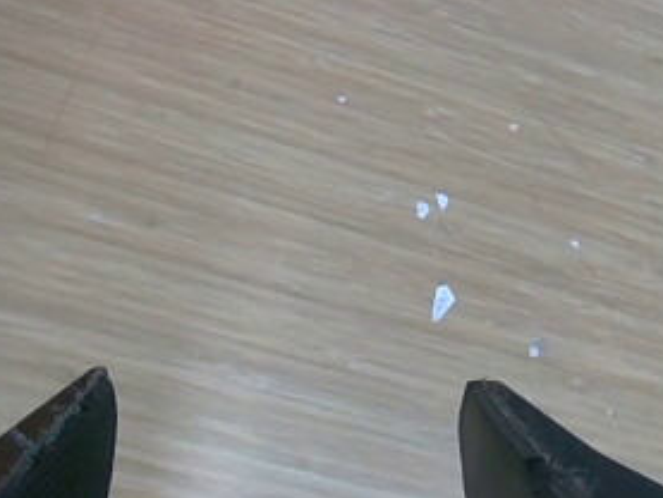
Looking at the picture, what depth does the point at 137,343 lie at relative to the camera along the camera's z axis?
36.9 cm

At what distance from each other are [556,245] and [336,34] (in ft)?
0.445

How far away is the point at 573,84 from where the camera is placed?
17.47 inches

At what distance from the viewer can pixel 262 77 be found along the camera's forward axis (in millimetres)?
405

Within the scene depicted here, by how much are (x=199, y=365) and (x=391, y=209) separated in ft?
0.349

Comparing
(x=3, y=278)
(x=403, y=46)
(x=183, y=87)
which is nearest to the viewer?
(x=3, y=278)

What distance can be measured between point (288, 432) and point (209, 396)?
0.115 ft

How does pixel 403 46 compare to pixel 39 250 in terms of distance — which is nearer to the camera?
pixel 39 250

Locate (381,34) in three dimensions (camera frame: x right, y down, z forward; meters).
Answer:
(0.022, -0.095, 0.424)

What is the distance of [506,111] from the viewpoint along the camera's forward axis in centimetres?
43.2

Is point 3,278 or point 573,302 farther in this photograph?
point 573,302

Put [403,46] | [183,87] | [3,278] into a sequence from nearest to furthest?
1. [3,278]
2. [183,87]
3. [403,46]

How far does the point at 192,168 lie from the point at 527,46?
0.553 ft

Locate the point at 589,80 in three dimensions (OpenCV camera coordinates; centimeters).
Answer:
(12.1, -7.9, 44.7)

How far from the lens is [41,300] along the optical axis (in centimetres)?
36.3

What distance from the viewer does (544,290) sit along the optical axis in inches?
16.47

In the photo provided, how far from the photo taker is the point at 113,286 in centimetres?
37.1

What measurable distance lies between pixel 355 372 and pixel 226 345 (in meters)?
0.055

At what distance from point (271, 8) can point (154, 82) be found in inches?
2.47

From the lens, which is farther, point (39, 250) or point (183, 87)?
point (183, 87)

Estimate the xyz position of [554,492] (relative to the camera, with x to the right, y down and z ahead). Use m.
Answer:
(0.023, 0.025, 0.097)

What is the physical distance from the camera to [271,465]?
1.222 feet

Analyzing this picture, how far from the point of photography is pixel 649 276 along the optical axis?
17.05 inches
